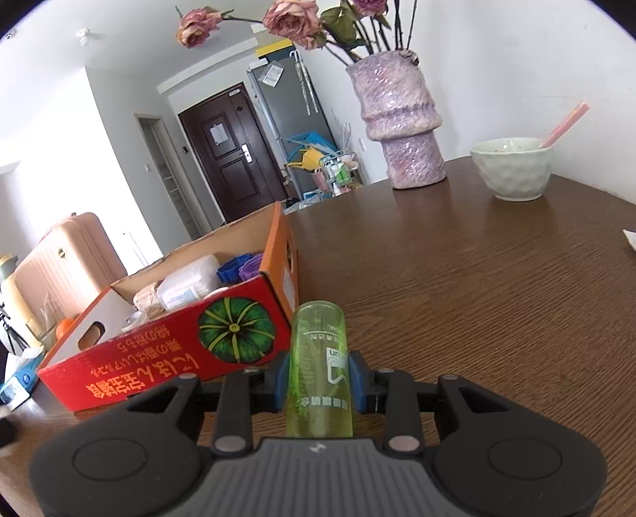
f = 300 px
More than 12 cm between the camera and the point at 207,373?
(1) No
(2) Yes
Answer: (2)
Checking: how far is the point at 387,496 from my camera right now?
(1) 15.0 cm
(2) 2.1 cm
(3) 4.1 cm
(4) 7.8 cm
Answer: (3)
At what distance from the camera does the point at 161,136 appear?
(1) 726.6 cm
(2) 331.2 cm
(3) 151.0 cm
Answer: (2)
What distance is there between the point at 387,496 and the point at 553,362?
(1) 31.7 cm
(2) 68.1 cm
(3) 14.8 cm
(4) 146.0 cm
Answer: (3)
